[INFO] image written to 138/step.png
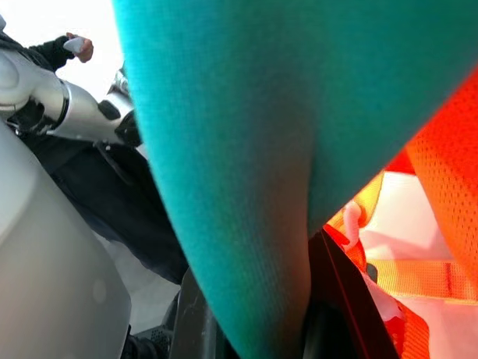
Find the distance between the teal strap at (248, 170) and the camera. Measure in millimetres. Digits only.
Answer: 54
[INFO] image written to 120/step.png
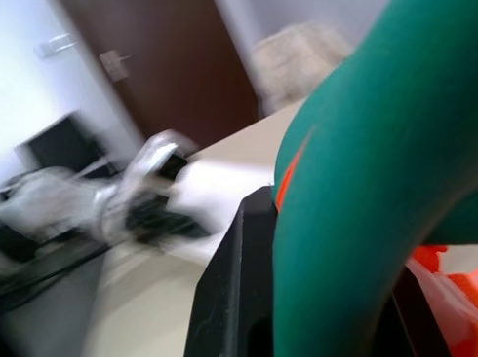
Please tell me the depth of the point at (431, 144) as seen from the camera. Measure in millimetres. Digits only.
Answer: 56
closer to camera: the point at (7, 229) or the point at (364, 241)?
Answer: point at (364, 241)
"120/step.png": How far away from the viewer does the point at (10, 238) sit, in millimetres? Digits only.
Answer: 429
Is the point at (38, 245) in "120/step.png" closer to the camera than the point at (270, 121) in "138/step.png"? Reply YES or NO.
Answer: NO.
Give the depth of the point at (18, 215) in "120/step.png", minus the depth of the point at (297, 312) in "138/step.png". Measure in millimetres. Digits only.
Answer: 363
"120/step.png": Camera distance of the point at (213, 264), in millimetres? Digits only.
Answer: 74
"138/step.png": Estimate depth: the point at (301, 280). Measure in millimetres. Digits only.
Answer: 61
